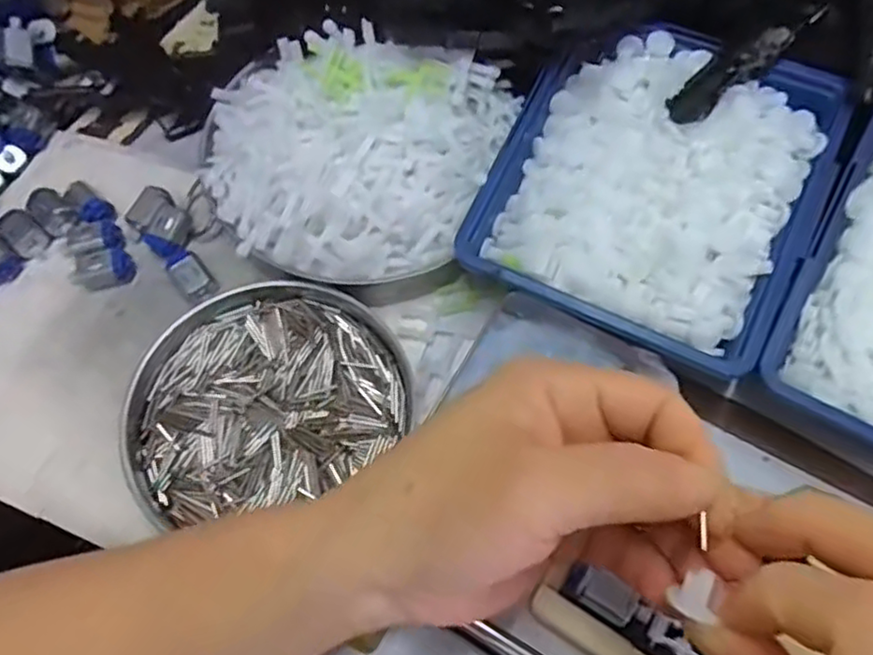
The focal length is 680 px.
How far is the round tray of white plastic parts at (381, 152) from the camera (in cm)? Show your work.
Opposite edges: (207, 122), (515, 120)
Real size ≈ 16.4 cm
Size in the image = sqrt((515 - 207)^2 + (122 - 120)^2) = 308 px
Depth = focal length * real size / size in the image = 680 * 16.4 / 308 = 36.2 cm
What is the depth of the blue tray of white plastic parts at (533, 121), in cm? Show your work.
Opposite edges: (715, 41), (591, 325)
Real size ≈ 15.0 cm
Size in the image = sqrt((715 - 591)^2 + (325 - 41)^2) = 310 px
Depth = focal length * real size / size in the image = 680 * 15.0 / 310 = 32.9 cm
